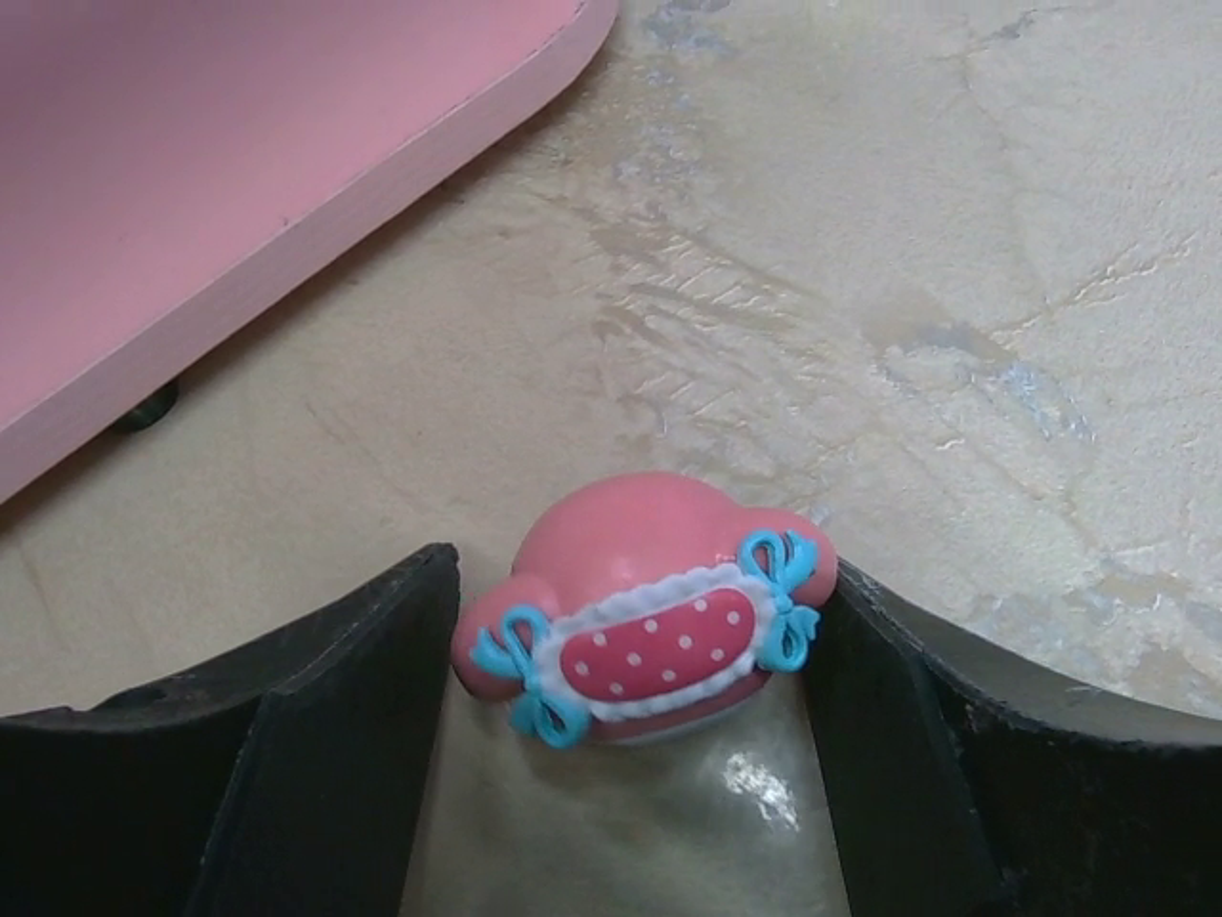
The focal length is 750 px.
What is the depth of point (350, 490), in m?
0.17
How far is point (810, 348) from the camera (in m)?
0.18
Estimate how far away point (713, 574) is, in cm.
10.2
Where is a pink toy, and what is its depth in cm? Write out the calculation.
Position in the image: (655, 597)
Opposite edges: (512, 575), (792, 670)
Size in the image = √((792 − 512)² + (670 − 575)²) = 296 px
Physical size ≈ 4.2 cm
Depth = focal length × physical size ÷ size in the image = 750 × 4.2 ÷ 296 = 10.6 cm
